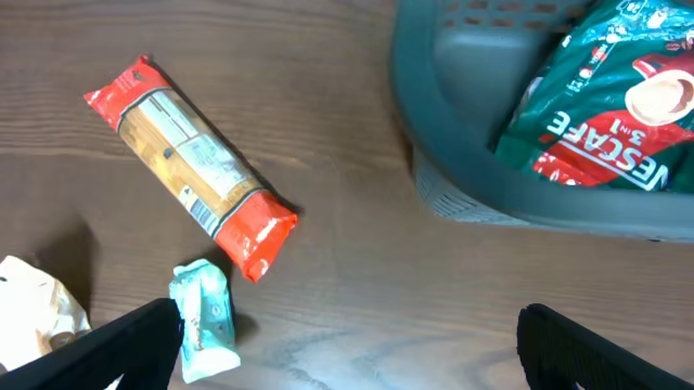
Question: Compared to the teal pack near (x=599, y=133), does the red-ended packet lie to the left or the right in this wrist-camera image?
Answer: left

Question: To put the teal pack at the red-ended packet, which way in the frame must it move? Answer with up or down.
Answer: down

